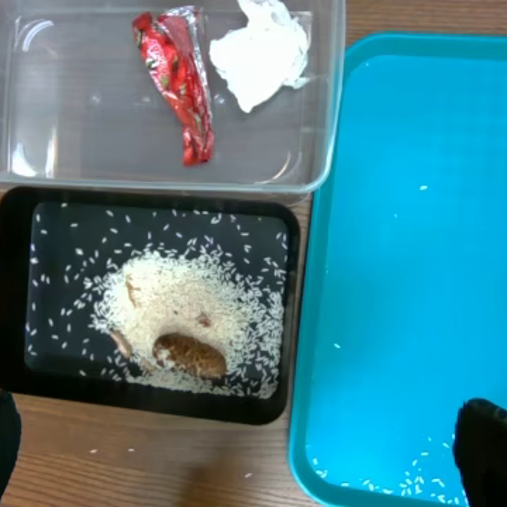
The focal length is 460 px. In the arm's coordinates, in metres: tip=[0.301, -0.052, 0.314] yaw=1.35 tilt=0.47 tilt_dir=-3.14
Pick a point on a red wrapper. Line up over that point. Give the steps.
Red wrapper: at (168, 35)
Where the gripper would land: (277, 292)
Gap right in the image ≈ -0.094 m
Gap up in the image ≈ 0.220 m
Image right, in the arm's axes = (cos(yaw), sin(yaw)) = (cos(1.35), sin(1.35)) = (0.219, 0.976)
Image up, in the arm's axes = (-sin(yaw), cos(yaw)) = (-0.976, 0.219)
Move = gap right * image right + gap up * image up = -0.094 * (0.219, 0.976) + 0.220 * (-0.976, 0.219) = (-0.235, -0.044) m
Target = tip + move = (0.301, -0.052) + (-0.235, -0.044) = (0.066, -0.096) m
Distance to move = sqrt((-0.235)^2 + (-0.044)^2) = 0.239 m
Lined up to begin with (within 0.02 m)? 0.239 >= 0.02, so no
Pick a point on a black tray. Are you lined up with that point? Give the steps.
Black tray: at (61, 375)
Where the gripper would land: (277, 292)
Gap right in the image ≈ -0.206 m
Gap up in the image ≈ -0.085 m
Image right, in the arm's axes = (cos(yaw), sin(yaw)) = (cos(1.35), sin(1.35)) = (0.219, 0.976)
Image up, in the arm's axes = (-sin(yaw), cos(yaw)) = (-0.976, 0.219)
Move = gap right * image right + gap up * image up = -0.206 * (0.219, 0.976) + (-0.085) * (-0.976, 0.219) = (0.038, -0.220) m
Target = tip + move = (0.301, -0.052) + (0.038, -0.220) = (0.339, -0.272) m
Distance to move = sqrt(0.038^2 + (-0.220)^2) = 0.223 m
Lined up (within 0.02 m)? 0.223 >= 0.02, so no
